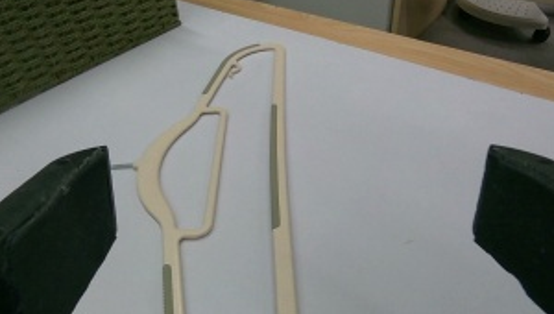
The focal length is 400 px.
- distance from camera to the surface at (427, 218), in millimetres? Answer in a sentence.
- Seen from the camera, the surface at (427, 218) lies at a depth of 286 mm.
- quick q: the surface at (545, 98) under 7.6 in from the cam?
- No.
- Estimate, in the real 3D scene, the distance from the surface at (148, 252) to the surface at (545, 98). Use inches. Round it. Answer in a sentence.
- The estimated distance from the surface at (545, 98) to the surface at (148, 252) is 16 in.
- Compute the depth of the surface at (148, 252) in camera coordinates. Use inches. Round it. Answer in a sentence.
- The camera sees the surface at (148, 252) at a depth of 11 in.
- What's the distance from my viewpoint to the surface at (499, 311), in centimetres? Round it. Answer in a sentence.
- Relative to the camera, the surface at (499, 311) sits at a depth of 24 cm.
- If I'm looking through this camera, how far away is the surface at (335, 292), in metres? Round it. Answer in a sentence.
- The camera sees the surface at (335, 292) at a depth of 0.25 m.
